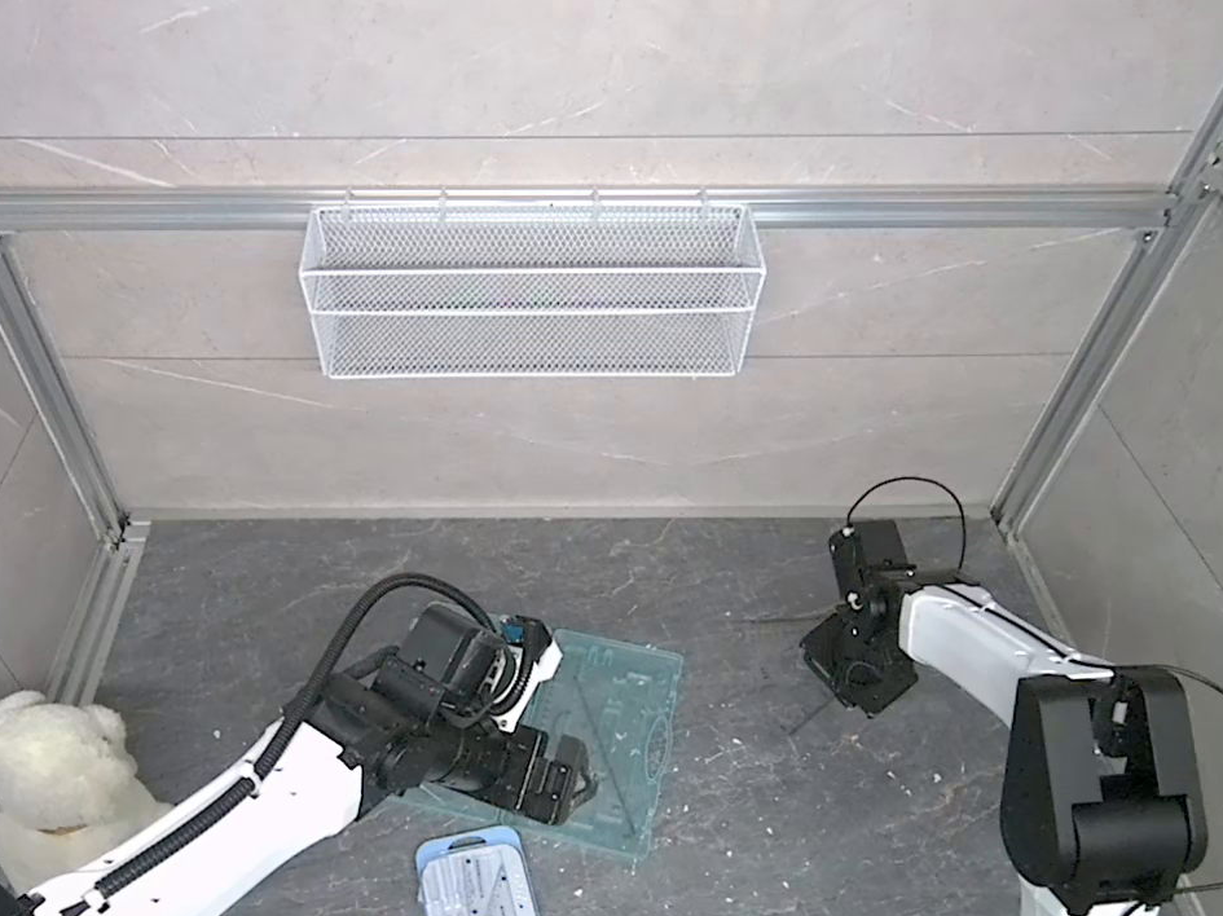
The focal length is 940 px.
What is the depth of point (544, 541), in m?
1.207
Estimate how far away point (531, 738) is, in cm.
71.2
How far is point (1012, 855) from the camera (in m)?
0.599
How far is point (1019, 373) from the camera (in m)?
1.103
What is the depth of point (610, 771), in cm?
98.4
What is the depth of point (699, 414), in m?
1.143
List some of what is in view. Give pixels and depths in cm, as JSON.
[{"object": "white wire mesh basket", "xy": [638, 302], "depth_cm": 90.0}]
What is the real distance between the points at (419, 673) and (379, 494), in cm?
66.0
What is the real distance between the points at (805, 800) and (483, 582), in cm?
44.8
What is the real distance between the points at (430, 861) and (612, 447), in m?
0.562
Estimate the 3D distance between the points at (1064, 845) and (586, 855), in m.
0.472
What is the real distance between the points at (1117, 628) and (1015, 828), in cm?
61.9
